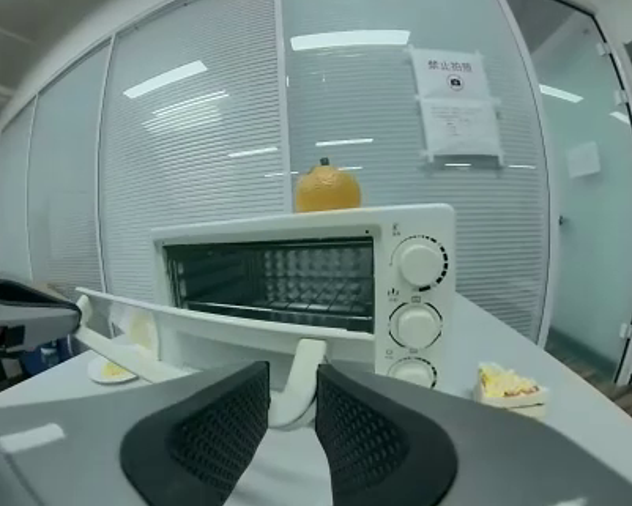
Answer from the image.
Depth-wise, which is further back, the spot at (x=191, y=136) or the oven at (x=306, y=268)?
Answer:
The spot at (x=191, y=136).
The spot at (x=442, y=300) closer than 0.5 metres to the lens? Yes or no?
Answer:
Yes.
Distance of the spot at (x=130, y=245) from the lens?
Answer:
Its depth is about 96.6 centimetres.
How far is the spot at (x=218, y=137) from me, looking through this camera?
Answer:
The depth is 86.8 centimetres.
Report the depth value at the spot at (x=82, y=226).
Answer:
98.9 centimetres or so.
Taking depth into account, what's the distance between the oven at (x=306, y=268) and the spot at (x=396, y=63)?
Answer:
Best guess: 88.2 centimetres.
